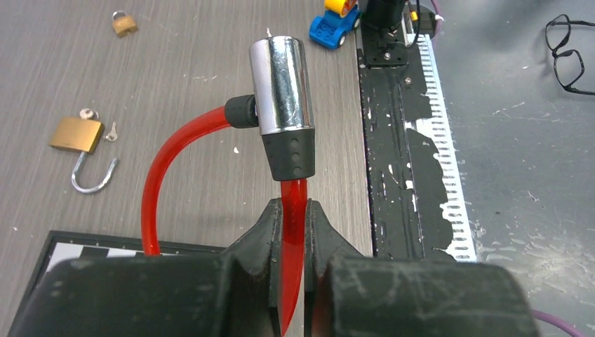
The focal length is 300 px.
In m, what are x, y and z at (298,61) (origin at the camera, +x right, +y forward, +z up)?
(0.000, 0.126, 0.045)

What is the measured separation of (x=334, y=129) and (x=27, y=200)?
45.9 cm

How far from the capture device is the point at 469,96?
0.477 metres

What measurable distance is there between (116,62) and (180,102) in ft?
0.496

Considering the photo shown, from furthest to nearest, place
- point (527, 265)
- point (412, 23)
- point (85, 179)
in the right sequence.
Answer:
point (412, 23) → point (85, 179) → point (527, 265)

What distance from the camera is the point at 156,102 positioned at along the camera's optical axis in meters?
0.490

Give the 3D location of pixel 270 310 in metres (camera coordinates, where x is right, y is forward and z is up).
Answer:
(-0.007, 0.078, -0.036)

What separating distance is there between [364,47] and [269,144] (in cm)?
45.0

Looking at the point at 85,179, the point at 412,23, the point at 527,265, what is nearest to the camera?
the point at 527,265

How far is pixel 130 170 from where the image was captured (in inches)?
17.58

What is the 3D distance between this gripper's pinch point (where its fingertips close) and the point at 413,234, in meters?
0.304

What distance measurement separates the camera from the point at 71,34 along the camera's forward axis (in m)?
0.548

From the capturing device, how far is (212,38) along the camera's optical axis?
0.538 m

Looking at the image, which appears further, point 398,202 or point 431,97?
point 431,97

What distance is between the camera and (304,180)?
13.4 centimetres

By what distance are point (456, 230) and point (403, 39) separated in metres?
0.325

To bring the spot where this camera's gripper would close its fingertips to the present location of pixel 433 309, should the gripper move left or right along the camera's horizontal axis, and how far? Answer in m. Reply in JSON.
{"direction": "right", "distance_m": 0.017}

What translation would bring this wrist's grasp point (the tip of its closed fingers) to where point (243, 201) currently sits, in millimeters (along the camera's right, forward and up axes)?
(-72, 276, -26)

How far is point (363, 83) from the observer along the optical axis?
49.4 cm

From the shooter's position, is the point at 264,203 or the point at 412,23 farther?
the point at 412,23

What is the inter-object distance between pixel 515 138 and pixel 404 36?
0.241 m

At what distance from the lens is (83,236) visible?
39.2 cm

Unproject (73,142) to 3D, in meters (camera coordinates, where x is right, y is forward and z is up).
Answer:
(-0.334, 0.448, 0.040)

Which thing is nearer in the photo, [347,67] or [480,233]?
[480,233]

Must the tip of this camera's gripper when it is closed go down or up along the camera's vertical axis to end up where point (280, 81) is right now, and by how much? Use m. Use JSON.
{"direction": "up", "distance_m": 0.054}

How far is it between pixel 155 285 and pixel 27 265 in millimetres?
515

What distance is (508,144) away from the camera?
17.45 inches
